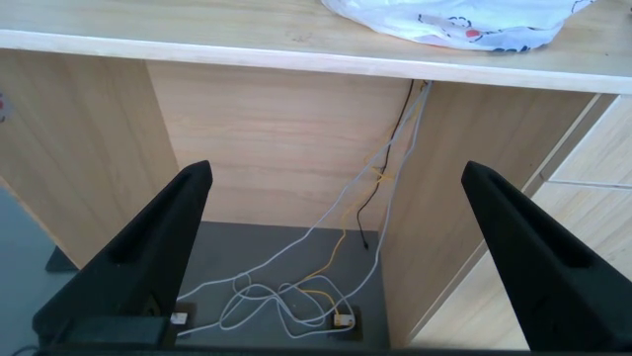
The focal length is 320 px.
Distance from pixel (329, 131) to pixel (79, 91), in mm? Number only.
592

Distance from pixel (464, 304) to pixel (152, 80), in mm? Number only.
928

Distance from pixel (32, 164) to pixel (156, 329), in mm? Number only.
624

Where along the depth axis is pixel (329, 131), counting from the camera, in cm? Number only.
94.9

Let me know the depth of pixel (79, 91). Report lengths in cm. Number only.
60.7

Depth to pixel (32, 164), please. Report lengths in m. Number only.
0.524

